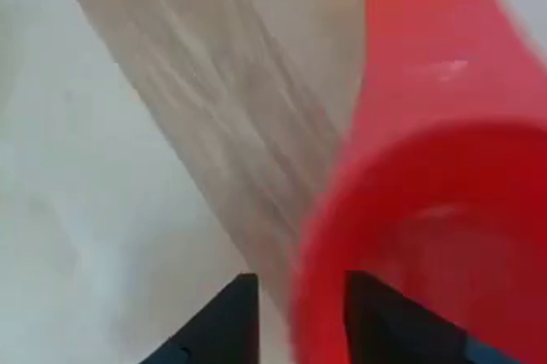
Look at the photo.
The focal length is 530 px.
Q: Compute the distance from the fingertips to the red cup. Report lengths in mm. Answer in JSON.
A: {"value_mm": 70}
